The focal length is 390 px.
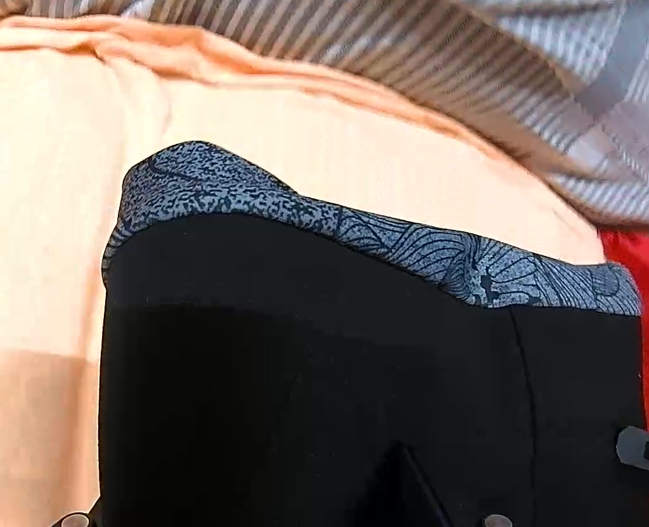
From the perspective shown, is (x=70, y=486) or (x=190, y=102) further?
(x=190, y=102)

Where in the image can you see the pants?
(315, 391)

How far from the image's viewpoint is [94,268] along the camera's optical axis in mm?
187

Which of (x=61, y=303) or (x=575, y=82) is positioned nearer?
(x=61, y=303)

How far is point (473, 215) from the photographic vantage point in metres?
0.320

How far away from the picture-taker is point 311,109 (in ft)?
0.972

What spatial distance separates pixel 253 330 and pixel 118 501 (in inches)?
2.02

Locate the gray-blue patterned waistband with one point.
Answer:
(346, 227)

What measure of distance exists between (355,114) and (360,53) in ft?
0.178

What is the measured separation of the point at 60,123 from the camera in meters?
0.201

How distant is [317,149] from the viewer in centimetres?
28.1

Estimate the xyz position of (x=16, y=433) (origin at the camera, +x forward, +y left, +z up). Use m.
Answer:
(0.134, 0.151, -0.076)

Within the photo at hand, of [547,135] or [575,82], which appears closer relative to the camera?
[575,82]

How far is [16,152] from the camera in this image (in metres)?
0.179

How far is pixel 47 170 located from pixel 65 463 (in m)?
0.167

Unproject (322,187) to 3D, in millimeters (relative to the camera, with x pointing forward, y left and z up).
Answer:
(271, 0, 54)

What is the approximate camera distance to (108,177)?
209 mm

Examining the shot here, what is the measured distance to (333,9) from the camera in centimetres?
24.9

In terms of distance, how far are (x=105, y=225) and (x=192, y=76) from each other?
0.145m
